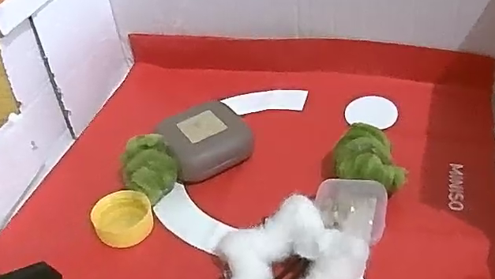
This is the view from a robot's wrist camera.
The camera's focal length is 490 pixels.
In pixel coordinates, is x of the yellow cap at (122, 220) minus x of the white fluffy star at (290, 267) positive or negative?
negative
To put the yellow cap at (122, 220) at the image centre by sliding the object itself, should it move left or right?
right
